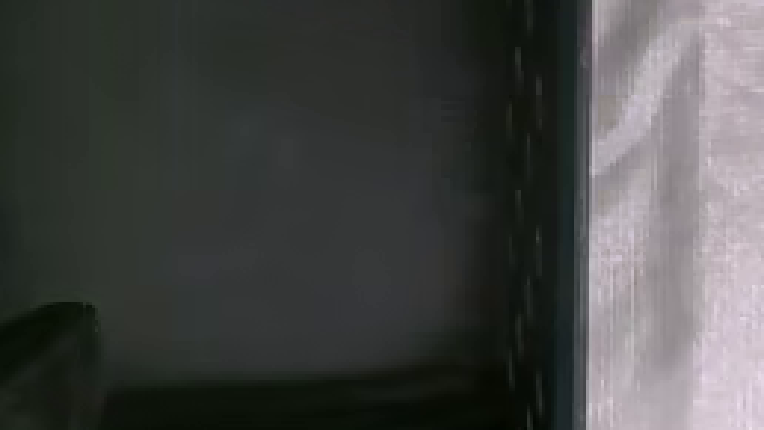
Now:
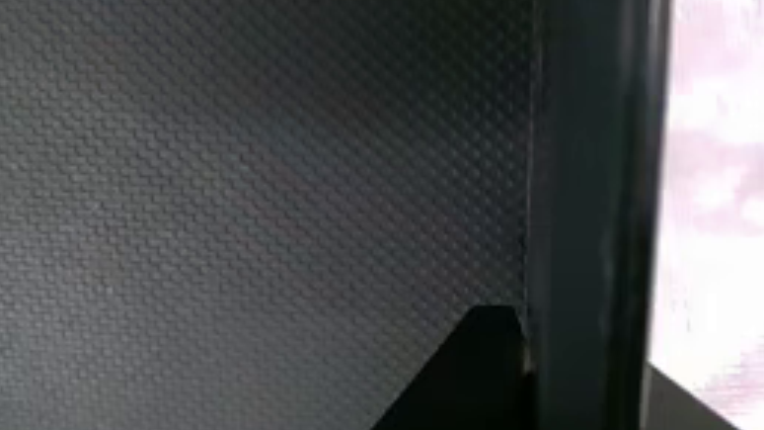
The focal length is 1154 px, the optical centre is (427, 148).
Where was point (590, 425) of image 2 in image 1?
on the gripper
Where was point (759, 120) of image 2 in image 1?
out of view
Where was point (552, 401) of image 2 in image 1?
on the gripper
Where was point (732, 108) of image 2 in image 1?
out of view
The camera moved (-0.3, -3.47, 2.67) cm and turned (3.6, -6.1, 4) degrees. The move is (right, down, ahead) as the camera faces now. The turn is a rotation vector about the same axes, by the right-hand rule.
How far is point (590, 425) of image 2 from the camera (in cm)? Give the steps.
Same point in image 1: it moves with the camera, so can't triangulate
Depth by eye ≈ 7.2 cm
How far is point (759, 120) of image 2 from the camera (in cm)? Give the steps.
Same point in image 1: out of view, so can't triangulate
Depth by eye ≈ 17.5 cm
